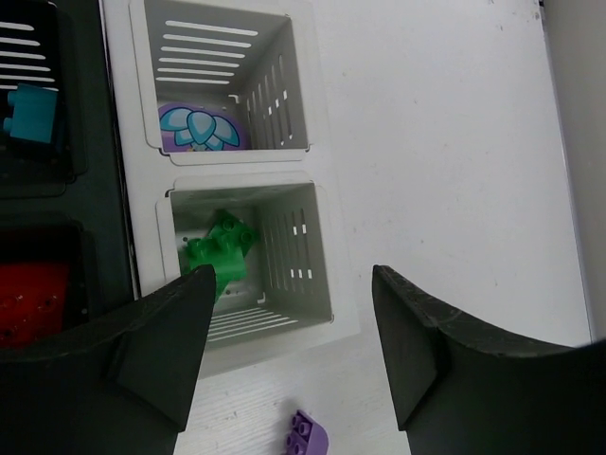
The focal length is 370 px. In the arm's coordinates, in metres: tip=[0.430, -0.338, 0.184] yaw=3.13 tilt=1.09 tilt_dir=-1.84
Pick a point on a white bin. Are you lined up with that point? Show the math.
White bin: pixel (295, 114)
Where the gripper would land if lowered straight down: (224, 278)
Gap right in the image ≈ 0.020 m
Gap up in the image ≈ 0.089 m
Image right, in the arm's axes = (cos(yaw), sin(yaw)) = (cos(3.13), sin(3.13)) = (-1.000, 0.012)
Image up, in the arm's axes = (-sin(yaw), cos(yaw)) = (-0.012, -1.000)
Move = gap right × image right + gap up × image up = 0.020 × (-1.000, 0.012) + 0.089 × (-0.012, -1.000) = (-0.021, -0.089) m
Goal = tip + move = (0.430, -0.338) + (-0.021, -0.089) = (0.409, -0.427) m
Distance to move = √((-0.021)² + (-0.089)²) = 0.091 m
Lined up (within 0.02 m)? 0.091 ≥ 0.02, so no
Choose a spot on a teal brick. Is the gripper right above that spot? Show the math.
Teal brick: pixel (30, 114)
Where the gripper would land if lowered straight down: (224, 278)
Gap right in the image ≈ -0.114 m
Gap up in the image ≈ 0.092 m
Image right, in the arm's axes = (cos(yaw), sin(yaw)) = (cos(3.13), sin(3.13)) = (-1.000, 0.012)
Image up, in the arm's axes = (-sin(yaw), cos(yaw)) = (-0.012, -1.000)
Move = gap right × image right + gap up × image up = -0.114 × (-1.000, 0.012) + 0.092 × (-0.012, -1.000) = (0.113, -0.093) m
Goal = tip + move = (0.430, -0.338) + (0.113, -0.093) = (0.543, -0.431) m
Distance to move = √(0.113² + (-0.093)²) = 0.146 m
Lined up (within 0.02 m)? 0.146 ≥ 0.02, so no
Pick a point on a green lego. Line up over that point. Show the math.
Green lego: pixel (224, 252)
Where the gripper would land if lowered straight down: (224, 278)
Gap right in the image ≈ 0.000 m
Gap up in the image ≈ 0.018 m
Image right, in the arm's axes = (cos(yaw), sin(yaw)) = (cos(3.13), sin(3.13)) = (-1.000, 0.012)
Image up, in the arm's axes = (-sin(yaw), cos(yaw)) = (-0.012, -1.000)
Move = gap right × image right + gap up × image up = 0.000 × (-1.000, 0.012) + 0.018 × (-0.012, -1.000) = (0.000, -0.018) m
Goal = tip + move = (0.430, -0.338) + (0.000, -0.018) = (0.430, -0.356) m
Distance to move = √(0.000² + (-0.018)²) = 0.018 m
Lined up before the move (within 0.02 m)? 0.018 < 0.02, so yes
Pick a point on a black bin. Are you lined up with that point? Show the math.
Black bin: pixel (86, 203)
Where the gripper would land if lowered straight down: (224, 278)
Gap right in the image ≈ -0.076 m
Gap up in the image ≈ 0.029 m
Image right, in the arm's axes = (cos(yaw), sin(yaw)) = (cos(3.13), sin(3.13)) = (-1.000, 0.012)
Image up, in the arm's axes = (-sin(yaw), cos(yaw)) = (-0.012, -1.000)
Move = gap right × image right + gap up × image up = -0.076 × (-1.000, 0.012) + 0.029 × (-0.012, -1.000) = (0.076, -0.030) m
Goal = tip + move = (0.430, -0.338) + (0.076, -0.030) = (0.506, -0.368) m
Distance to move = √(0.076² + (-0.030)²) = 0.082 m
Lined up (within 0.02 m)? 0.082 ≥ 0.02, so no
